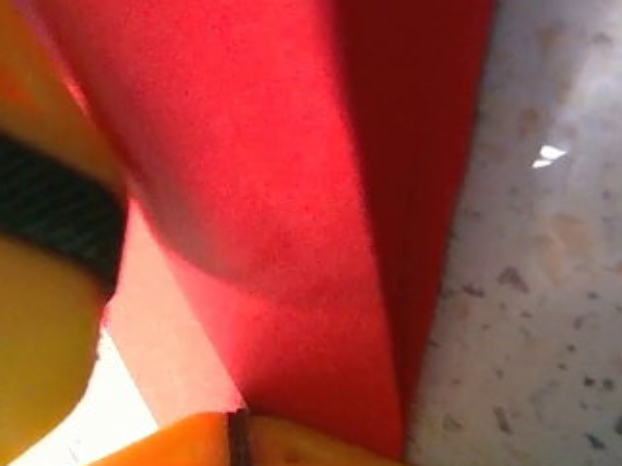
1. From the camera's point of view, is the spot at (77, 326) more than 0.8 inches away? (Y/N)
Y
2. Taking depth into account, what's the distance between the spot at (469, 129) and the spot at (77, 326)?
As the crow flies, the spot at (469, 129) to the spot at (77, 326) is 1.3 inches.
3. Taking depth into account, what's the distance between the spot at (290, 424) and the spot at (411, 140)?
The spot at (411, 140) lies at a distance from the spot at (290, 424) of about 1.6 inches.
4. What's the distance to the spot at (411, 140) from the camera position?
The spot at (411, 140) sits 2.4 inches from the camera.
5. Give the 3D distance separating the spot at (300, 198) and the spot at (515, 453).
Taking depth into account, the spot at (300, 198) and the spot at (515, 453) are 1.2 inches apart.
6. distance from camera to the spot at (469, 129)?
The camera sees the spot at (469, 129) at a depth of 2.4 inches.
